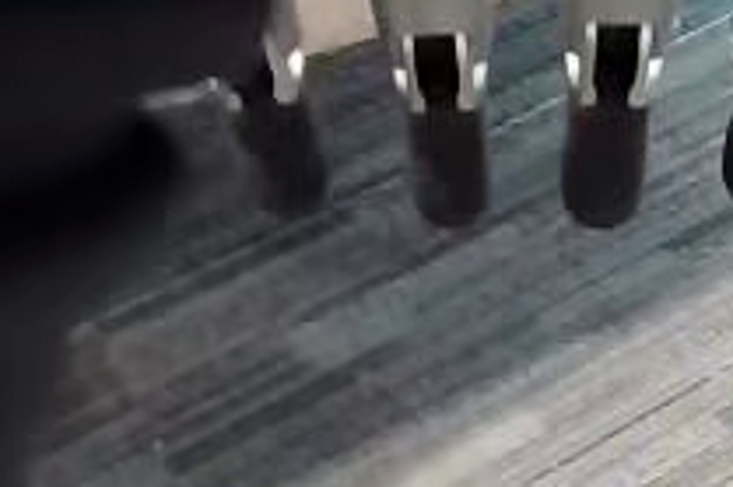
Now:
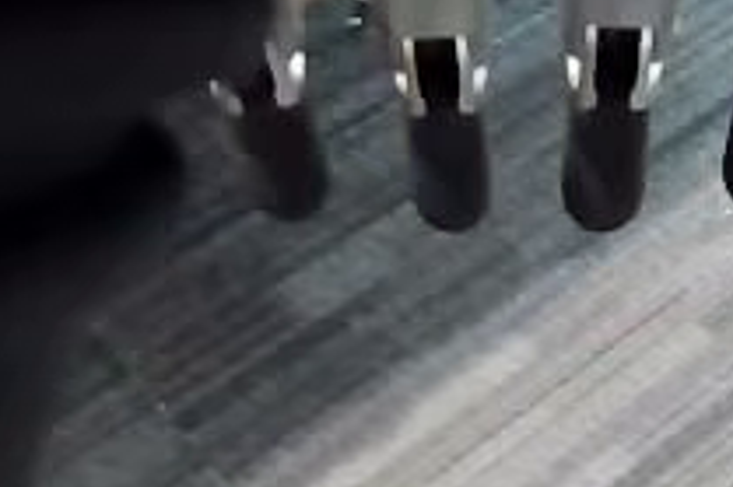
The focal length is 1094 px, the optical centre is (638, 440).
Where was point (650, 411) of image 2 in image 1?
out of view
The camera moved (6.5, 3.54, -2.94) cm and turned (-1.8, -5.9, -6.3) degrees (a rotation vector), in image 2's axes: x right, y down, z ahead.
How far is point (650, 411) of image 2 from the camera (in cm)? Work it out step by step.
Match in image 1: out of view, so can't triangulate
Estimated depth ≈ 67.2 cm
